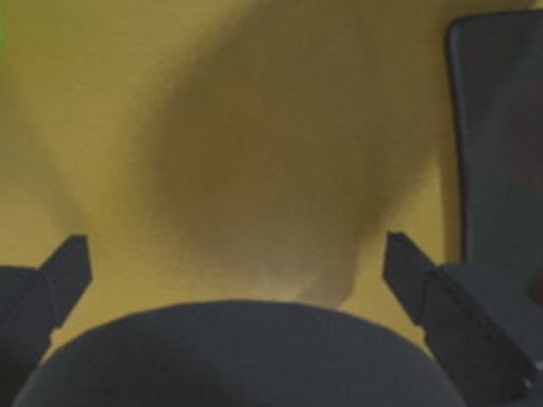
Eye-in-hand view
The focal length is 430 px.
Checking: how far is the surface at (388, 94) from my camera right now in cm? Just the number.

13.4

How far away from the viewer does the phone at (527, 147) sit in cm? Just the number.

13.9

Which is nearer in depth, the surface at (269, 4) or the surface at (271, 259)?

surface at (269, 4)

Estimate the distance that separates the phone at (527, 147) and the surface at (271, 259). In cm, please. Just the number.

10.4

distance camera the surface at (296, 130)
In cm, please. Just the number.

13.4

